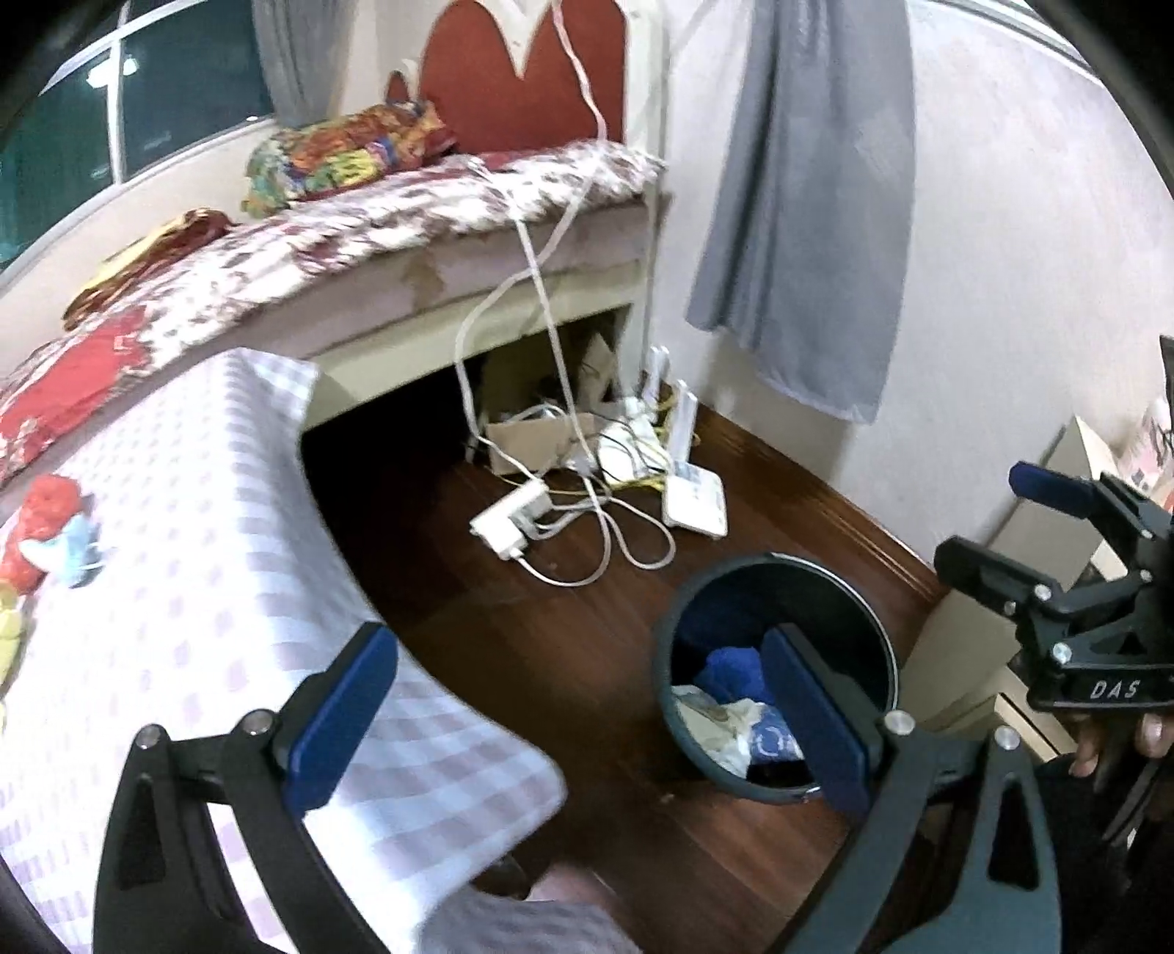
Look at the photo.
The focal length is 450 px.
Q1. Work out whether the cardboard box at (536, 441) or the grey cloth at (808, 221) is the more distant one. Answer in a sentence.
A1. Checking the cardboard box at (536, 441) against the grey cloth at (808, 221), the farther from the camera turns out to be the cardboard box.

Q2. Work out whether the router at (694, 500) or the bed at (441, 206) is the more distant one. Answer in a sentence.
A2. Checking the router at (694, 500) against the bed at (441, 206), the farther from the camera turns out to be the router.

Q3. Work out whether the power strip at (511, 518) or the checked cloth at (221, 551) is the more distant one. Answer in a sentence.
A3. Checking the power strip at (511, 518) against the checked cloth at (221, 551), the farther from the camera turns out to be the power strip.

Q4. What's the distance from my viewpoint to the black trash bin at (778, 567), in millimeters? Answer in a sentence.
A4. The z-distance from the camera to the black trash bin at (778, 567) is 410mm.

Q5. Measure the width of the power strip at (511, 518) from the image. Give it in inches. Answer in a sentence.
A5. The power strip at (511, 518) measures 3.1in across.

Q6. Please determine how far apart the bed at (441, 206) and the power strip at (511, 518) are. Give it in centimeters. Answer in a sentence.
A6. The vector from the bed at (441, 206) to the power strip at (511, 518) has a length of 47.2cm.

